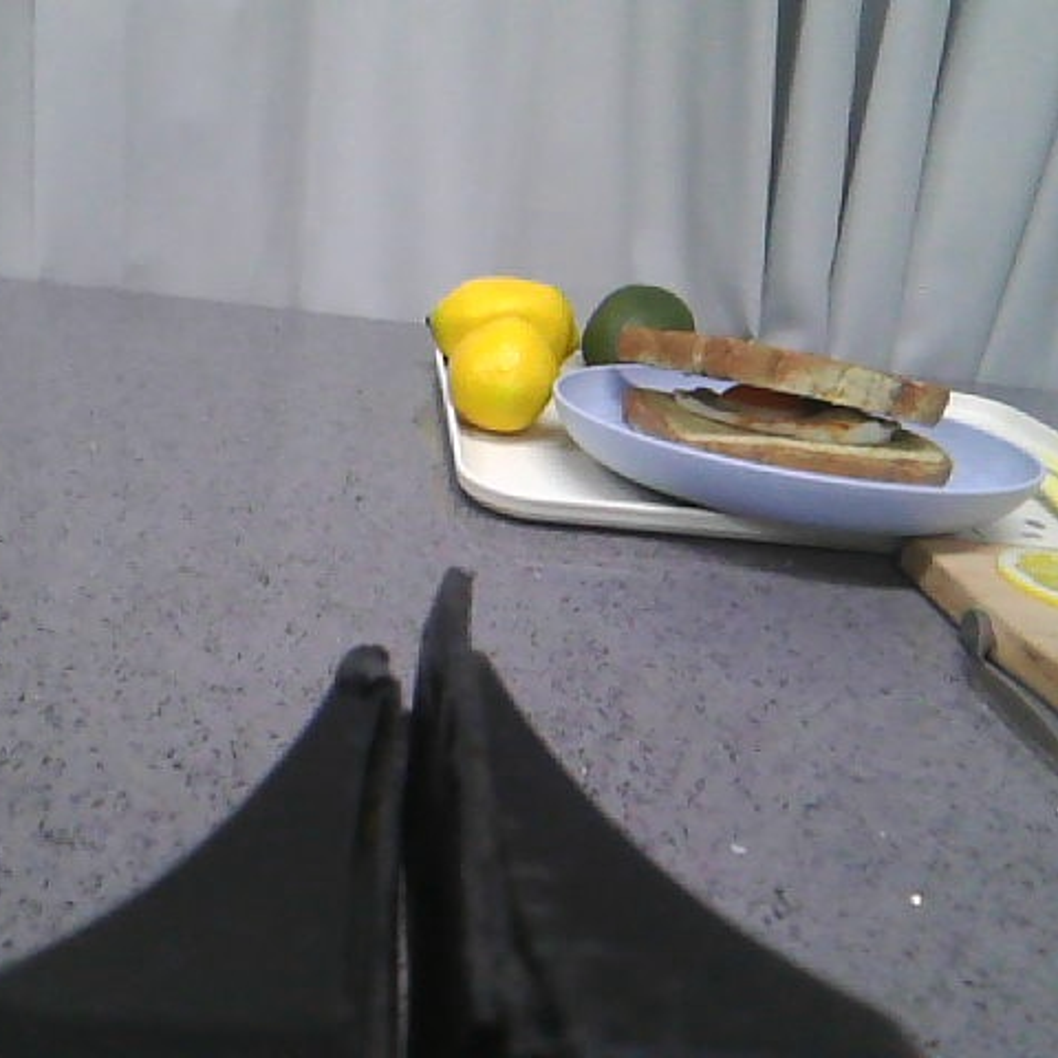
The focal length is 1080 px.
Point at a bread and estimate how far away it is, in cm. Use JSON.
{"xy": [882, 395], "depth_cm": 49.5}
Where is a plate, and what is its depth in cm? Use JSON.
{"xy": [913, 508], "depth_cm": 42.6}
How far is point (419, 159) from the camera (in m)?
0.754
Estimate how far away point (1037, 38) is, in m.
0.746
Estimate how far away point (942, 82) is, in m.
0.773
